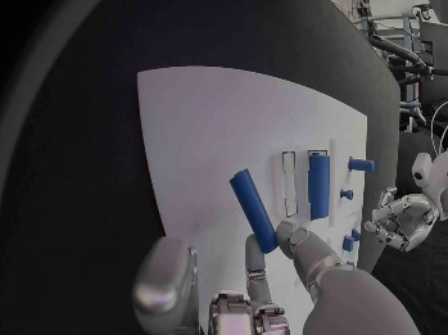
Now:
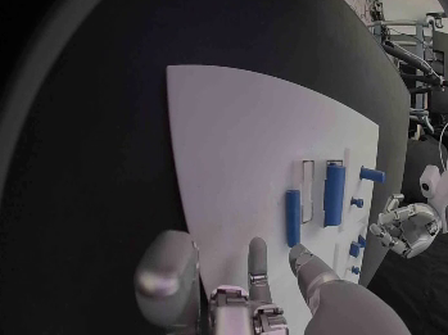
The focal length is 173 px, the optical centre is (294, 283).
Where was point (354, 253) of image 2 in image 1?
[348, 247]
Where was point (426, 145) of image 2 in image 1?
[419, 137]
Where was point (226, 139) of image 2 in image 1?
[200, 136]
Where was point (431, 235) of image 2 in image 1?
[429, 225]
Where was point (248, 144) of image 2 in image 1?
[223, 139]
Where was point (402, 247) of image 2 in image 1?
[399, 240]
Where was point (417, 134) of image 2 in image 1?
[410, 126]
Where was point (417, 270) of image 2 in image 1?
[417, 263]
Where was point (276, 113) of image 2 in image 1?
[252, 107]
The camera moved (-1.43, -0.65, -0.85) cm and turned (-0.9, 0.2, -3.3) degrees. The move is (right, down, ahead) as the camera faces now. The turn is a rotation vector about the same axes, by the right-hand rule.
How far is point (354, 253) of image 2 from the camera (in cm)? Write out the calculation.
In image 1: (348, 247)
Lens distortion: too large to triangulate
Depth by eye ≈ 33.0 cm
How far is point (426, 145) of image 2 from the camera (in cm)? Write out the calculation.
In image 1: (419, 137)
Lens distortion: too large to triangulate
Depth by eye ≈ 87.0 cm
